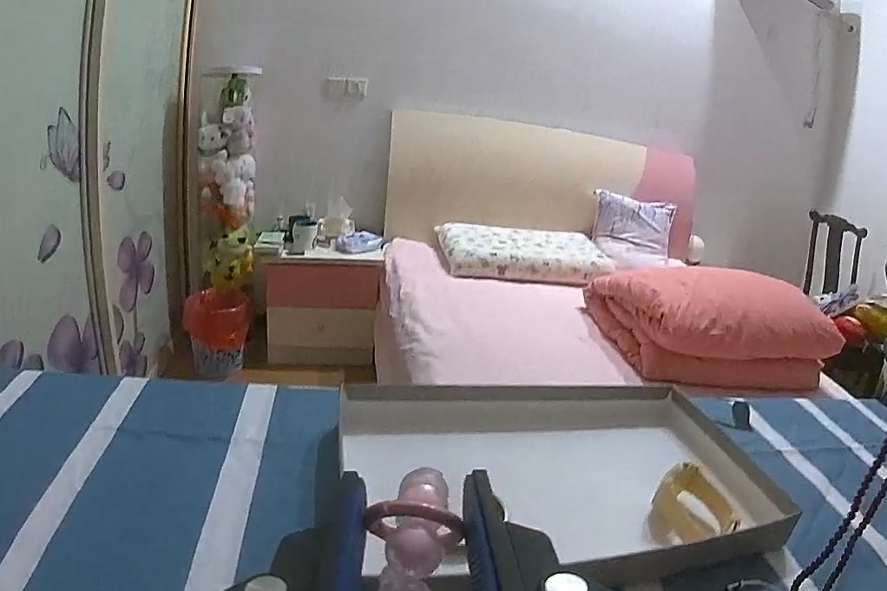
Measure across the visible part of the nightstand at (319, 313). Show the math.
True size ≈ 46.2 cm
Endpoints: (319, 248), (319, 364)
Size in the image = 364 - 248 = 116 px
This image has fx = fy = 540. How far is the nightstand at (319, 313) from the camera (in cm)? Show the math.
Distance from the camera = focal length × true size / size in the image = 540 × 46.2 / 116 = 215.1 cm
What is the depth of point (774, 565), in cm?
30.3
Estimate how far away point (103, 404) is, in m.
0.423
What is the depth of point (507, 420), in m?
0.455
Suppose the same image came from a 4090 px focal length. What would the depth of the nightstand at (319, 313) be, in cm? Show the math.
Distance from the camera = focal length × true size / size in the image = 4090 × 46.2 / 116 = 1628.9 cm
